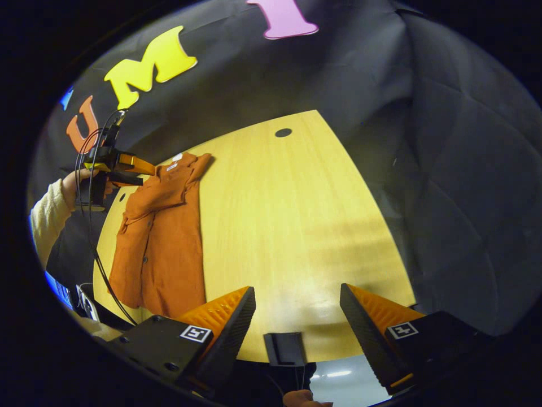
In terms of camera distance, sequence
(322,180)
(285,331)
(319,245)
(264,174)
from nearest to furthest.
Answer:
(285,331) → (319,245) → (322,180) → (264,174)

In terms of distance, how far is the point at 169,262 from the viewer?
13.93 inches

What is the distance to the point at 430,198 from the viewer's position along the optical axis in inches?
18.20

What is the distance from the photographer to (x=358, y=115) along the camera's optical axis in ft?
1.724

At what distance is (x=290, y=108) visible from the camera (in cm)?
56.5

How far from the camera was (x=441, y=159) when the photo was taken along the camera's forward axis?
0.357 meters

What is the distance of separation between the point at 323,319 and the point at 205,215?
0.354 m

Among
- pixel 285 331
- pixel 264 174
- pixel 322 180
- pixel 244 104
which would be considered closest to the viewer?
pixel 285 331

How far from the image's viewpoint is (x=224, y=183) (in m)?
0.476

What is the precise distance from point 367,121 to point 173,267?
78.3cm

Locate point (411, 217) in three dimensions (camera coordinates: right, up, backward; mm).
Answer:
(613, -70, -620)

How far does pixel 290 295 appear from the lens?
254 millimetres

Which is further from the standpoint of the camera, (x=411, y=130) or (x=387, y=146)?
(x=387, y=146)

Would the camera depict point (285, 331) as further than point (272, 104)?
No

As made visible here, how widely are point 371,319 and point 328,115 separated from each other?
67.9cm

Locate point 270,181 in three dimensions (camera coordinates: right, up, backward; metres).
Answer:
(-0.001, 0.058, -0.426)

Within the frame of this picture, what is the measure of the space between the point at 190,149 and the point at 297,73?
1.785ft

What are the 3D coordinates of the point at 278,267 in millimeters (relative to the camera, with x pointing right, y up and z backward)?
(10, -123, -290)

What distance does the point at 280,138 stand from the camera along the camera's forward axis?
1.767 ft

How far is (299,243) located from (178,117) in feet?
2.084

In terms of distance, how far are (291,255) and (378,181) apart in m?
0.786

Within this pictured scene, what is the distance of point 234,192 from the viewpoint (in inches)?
17.38

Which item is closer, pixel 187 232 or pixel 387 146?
pixel 187 232
